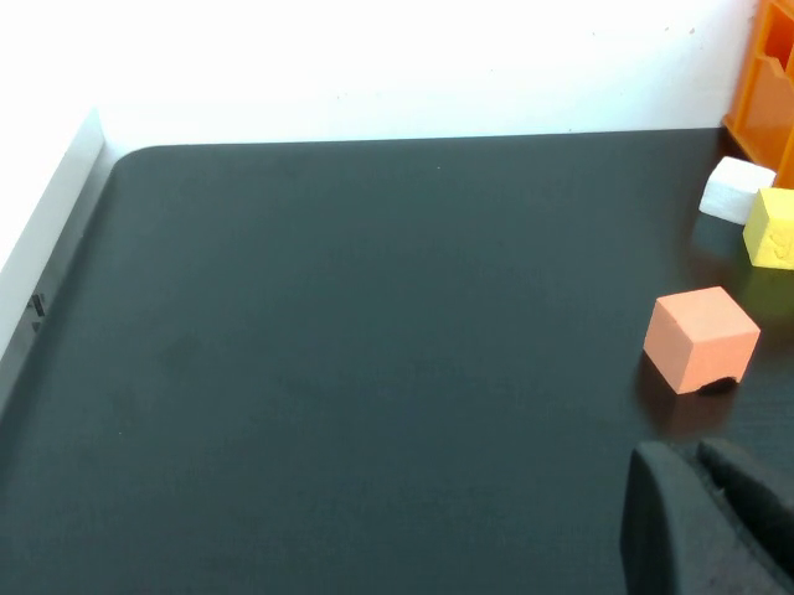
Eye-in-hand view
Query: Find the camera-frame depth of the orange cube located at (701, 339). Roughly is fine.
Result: 38 centimeters.
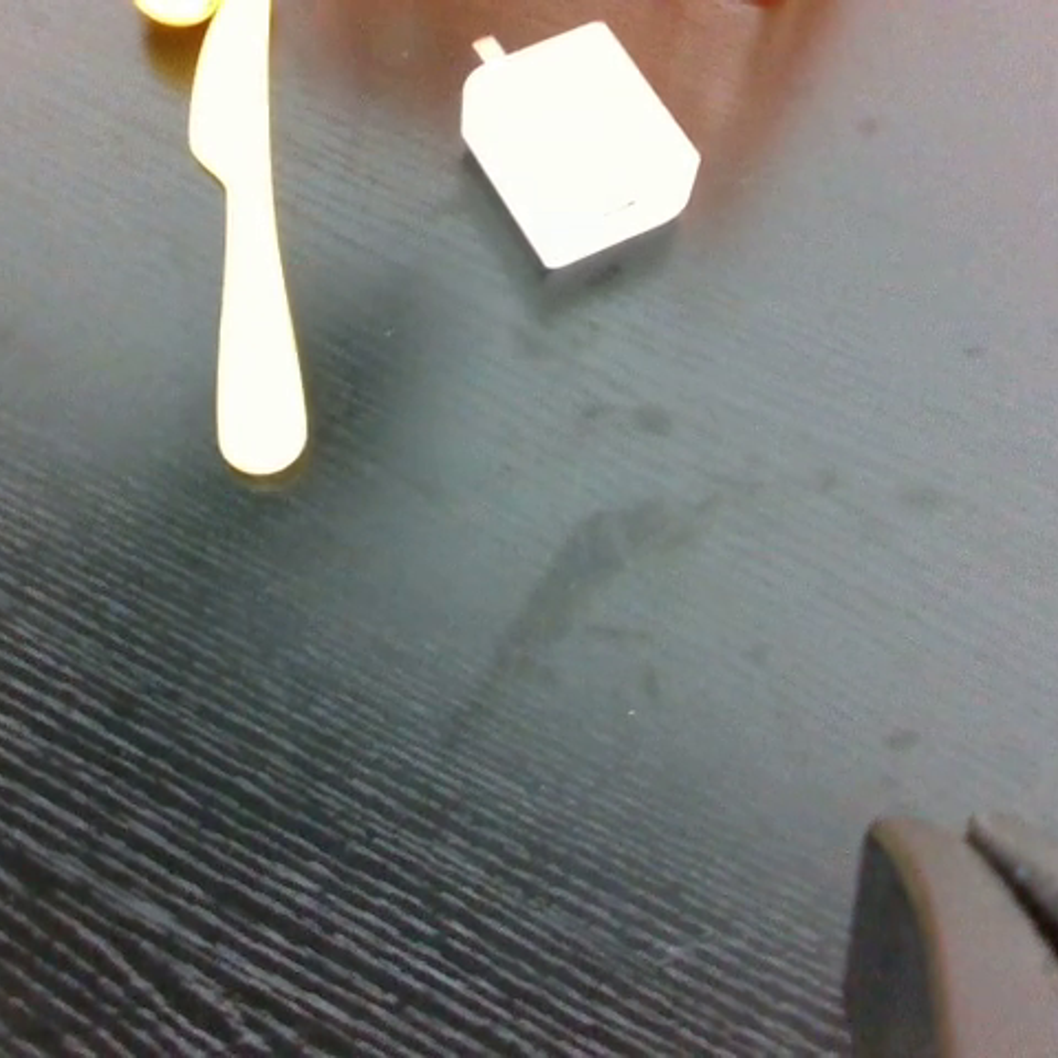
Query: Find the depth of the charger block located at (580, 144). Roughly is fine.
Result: 36 centimeters.
